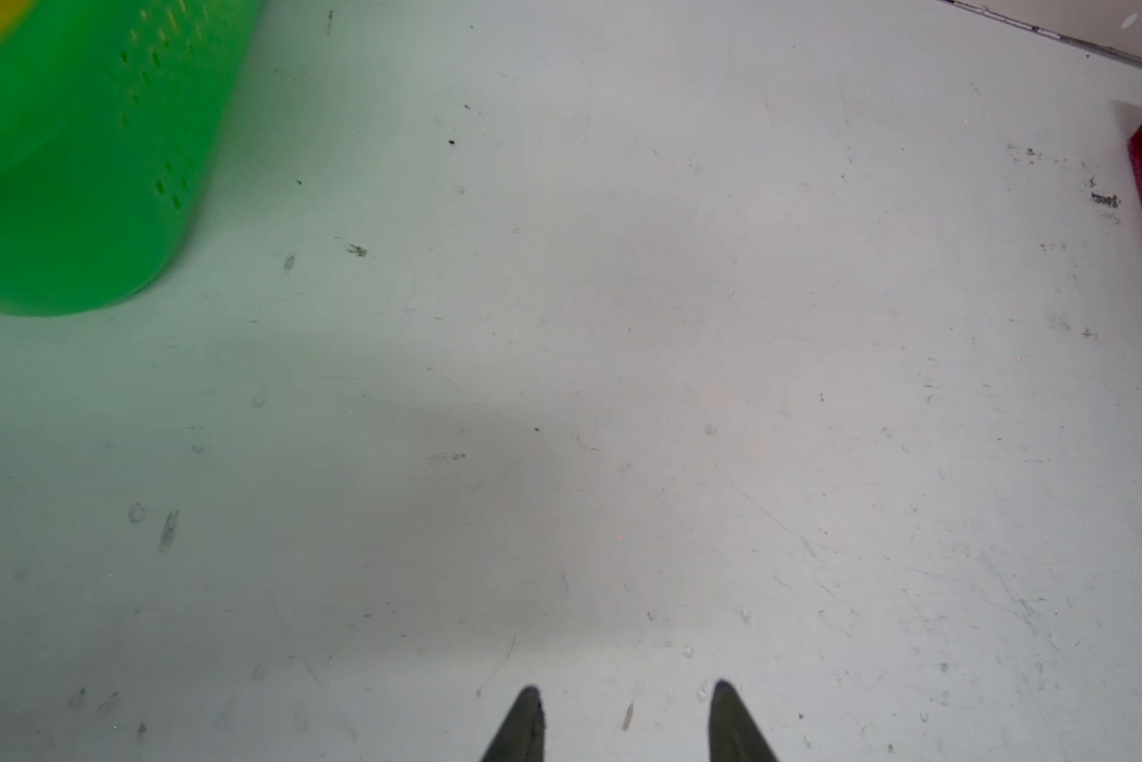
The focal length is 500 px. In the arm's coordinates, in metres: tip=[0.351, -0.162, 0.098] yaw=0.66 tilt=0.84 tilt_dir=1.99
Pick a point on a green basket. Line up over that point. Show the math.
Green basket: pixel (94, 154)
Spot straight below the gripper: (554, 664)
Offset right in the image ≈ -0.129 m
Offset up in the image ≈ 0.116 m
Image right, in the arm's axes = (cos(yaw), sin(yaw)) = (cos(0.66), sin(0.66)) = (0.790, 0.613)
Image up, in the arm's axes = (-sin(yaw), cos(yaw)) = (-0.613, 0.790)
Move = offset right · image right + offset up · image up = -0.129 · (0.790, 0.613) + 0.116 · (-0.613, 0.790) = (-0.173, 0.013) m
Goal = tip + move = (0.351, -0.162) + (-0.173, 0.013) = (0.178, -0.149) m
Distance to move = √((-0.173)² + 0.013²) = 0.173 m
Lined up already (within 0.02 m)? 0.173 ≥ 0.02, so no
